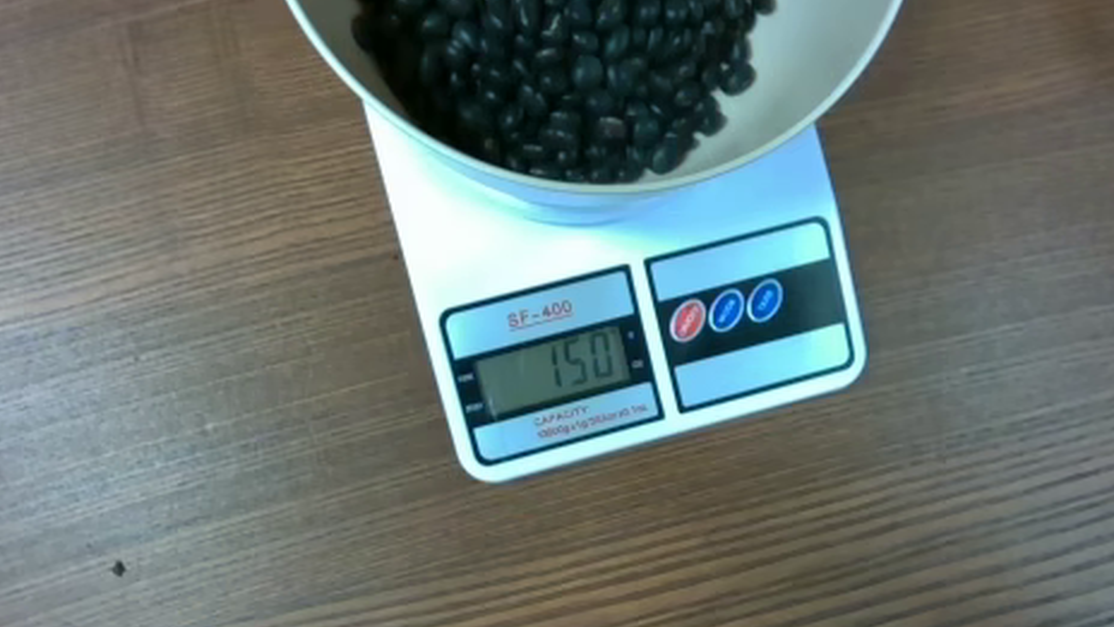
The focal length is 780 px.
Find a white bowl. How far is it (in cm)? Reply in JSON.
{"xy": [815, 39], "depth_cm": 22.1}
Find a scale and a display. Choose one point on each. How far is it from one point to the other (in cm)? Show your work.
Scale: pixel (623, 330), depth ≈ 27.2 cm
Display: pixel (538, 375), depth ≈ 27.1 cm
Gap in the image plane ≈ 3.3 cm
Depth gap = 27.2 - 27.1 = 0.1 cm
Straight-line distance = √(gap in the image plane² + depth gap²) = √(3.3² + 0.1²) = 3.3 cm
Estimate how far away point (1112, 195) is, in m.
0.31
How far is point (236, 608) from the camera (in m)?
0.28
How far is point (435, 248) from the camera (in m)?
0.26
